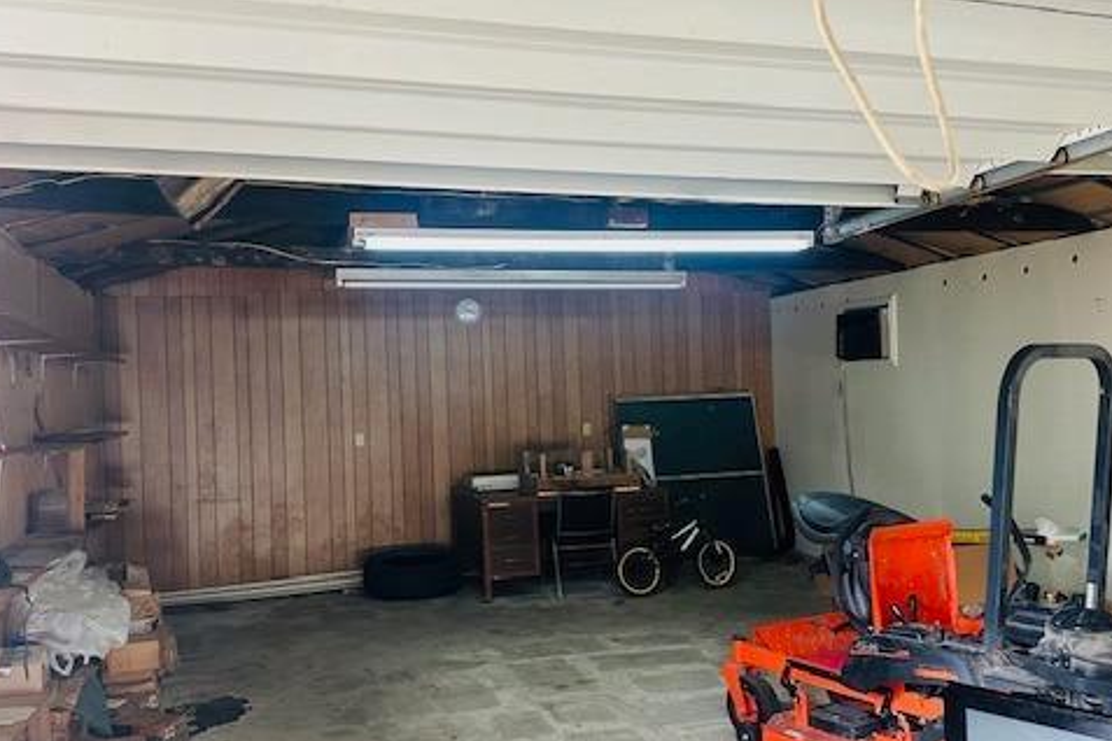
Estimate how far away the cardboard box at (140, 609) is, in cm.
456.6
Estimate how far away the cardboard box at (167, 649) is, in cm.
486.1
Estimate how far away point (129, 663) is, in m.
4.316
